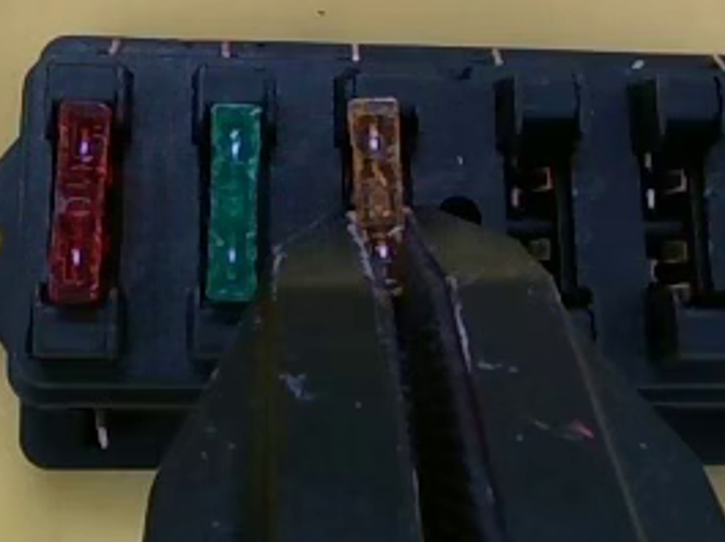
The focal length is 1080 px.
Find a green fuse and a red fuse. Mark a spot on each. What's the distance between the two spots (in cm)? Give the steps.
Green fuse: pixel (236, 201), depth ≈ 11.2 cm
Red fuse: pixel (80, 201), depth ≈ 10.9 cm
Difference across the image ≈ 1.6 cm
Depth difference = 11.2 − 10.9 = 0.3 cm
Total distance = √(difference across the image² + depth difference²) = √(1.6² + 0.3²) = 1.6 cm
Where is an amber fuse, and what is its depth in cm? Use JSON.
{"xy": [373, 157], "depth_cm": 11.3}
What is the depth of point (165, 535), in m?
0.063
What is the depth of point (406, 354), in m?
0.084
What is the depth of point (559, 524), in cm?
6.0
